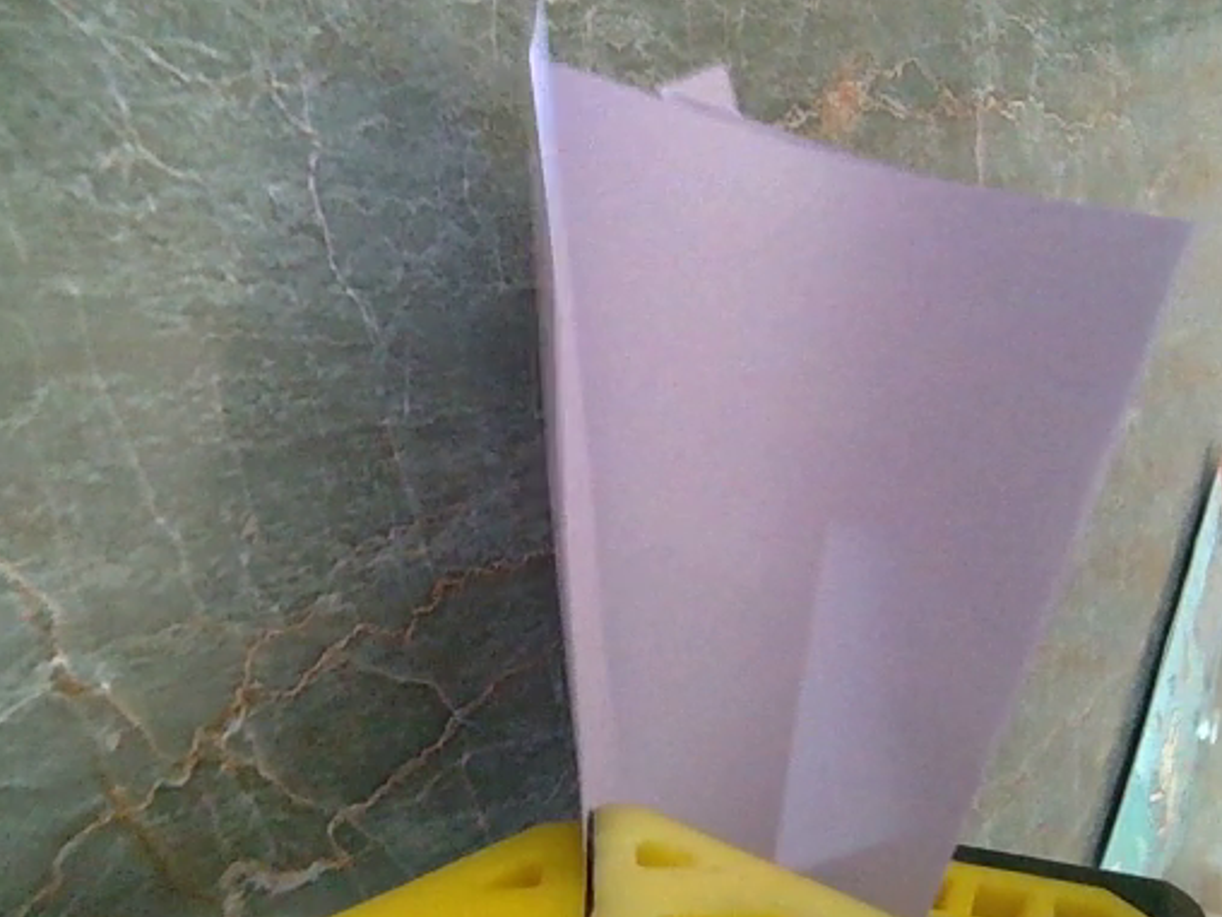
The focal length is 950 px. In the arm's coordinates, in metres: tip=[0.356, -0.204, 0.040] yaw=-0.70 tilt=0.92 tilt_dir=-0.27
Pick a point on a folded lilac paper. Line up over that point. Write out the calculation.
Folded lilac paper: pixel (799, 456)
Spot straight below the gripper: (435, 790)
Error right in the image ≈ 0.042 m
Error up in the image ≈ 0.037 m
Image right, in the arm's axes = (cos(yaw), sin(yaw)) = (cos(-0.70), sin(-0.70)) = (0.765, -0.644)
Image up, in the arm's axes = (-sin(yaw), cos(yaw)) = (0.644, 0.765)
Move = error right × image right + error up × image up = 0.042 × (0.765, -0.644) + 0.037 × (0.644, 0.765) = (0.056, 0.001) m
Target = tip + move = (0.356, -0.204) + (0.056, 0.001) = (0.412, -0.203) m
Length of the move = √(0.056² + 0.001²) = 0.056 m
Lined up to begin with (within 0.02 m)? 0.056 ≥ 0.02, so no
